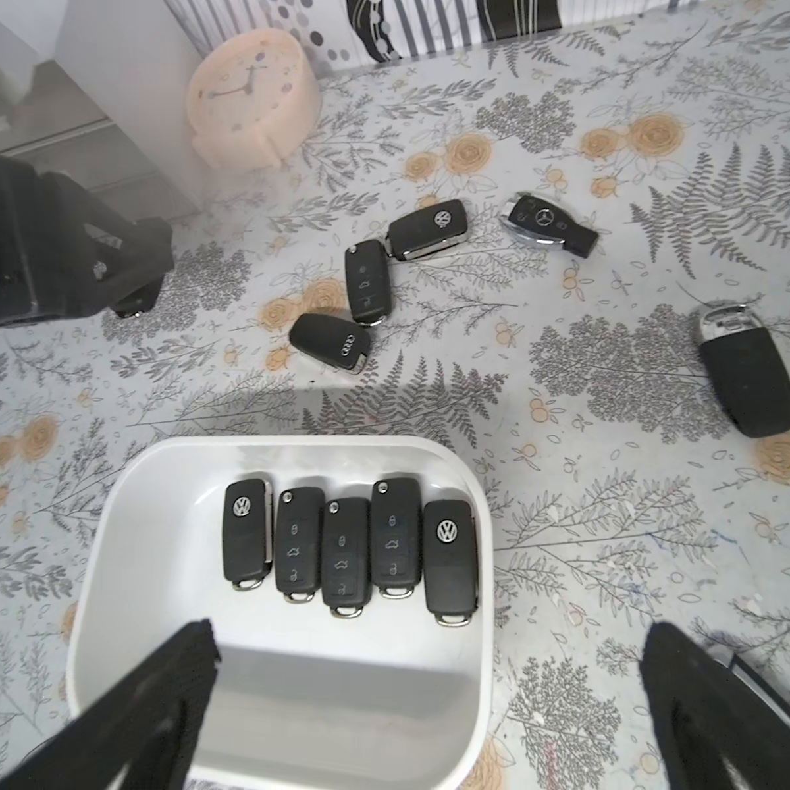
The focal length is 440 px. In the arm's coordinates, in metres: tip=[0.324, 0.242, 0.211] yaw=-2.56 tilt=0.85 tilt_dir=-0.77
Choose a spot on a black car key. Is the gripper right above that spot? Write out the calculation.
Black car key: pixel (396, 495)
Going straight down, the gripper lands at: (494, 606)
Gap right in the image ≈ -0.066 m
Gap up in the image ≈ 0.059 m
Image right, in the arm's axes = (cos(yaw), sin(yaw)) = (cos(-2.56), sin(-2.56)) = (-0.836, -0.549)
Image up, in the arm's axes = (-sin(yaw), cos(yaw)) = (0.549, -0.836)
Move = gap right × image right + gap up × image up = -0.066 × (-0.836, -0.549) + 0.059 × (0.549, -0.836) = (0.088, -0.013) m
New position = tip + move = (0.324, 0.242) + (0.088, -0.013) = (0.412, 0.229) m
Length of the move = √(0.088² + (-0.013)²) = 0.089 m
Lined up (within 0.02 m)? 0.089 ≥ 0.02, so no
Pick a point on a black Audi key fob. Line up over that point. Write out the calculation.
Black Audi key fob: pixel (738, 352)
Going straight down, the gripper lands at: (494, 606)
Gap right in the image ≈ 0.151 m
Gap up in the image ≈ 0.134 m
Image right, in the arm's axes = (cos(yaw), sin(yaw)) = (cos(-2.56), sin(-2.56)) = (-0.836, -0.549)
Image up, in the arm's axes = (-sin(yaw), cos(yaw)) = (0.549, -0.836)
Move = gap right × image right + gap up × image up = 0.151 × (-0.836, -0.549) + 0.134 × (0.549, -0.836) = (-0.053, -0.195) m
New position = tip + move = (0.324, 0.242) + (-0.053, -0.195) = (0.271, 0.047) m
Length of the move = √((-0.053)² + (-0.195)²) = 0.202 m
Lined up already (within 0.02 m)? 0.202 ≥ 0.02, so no
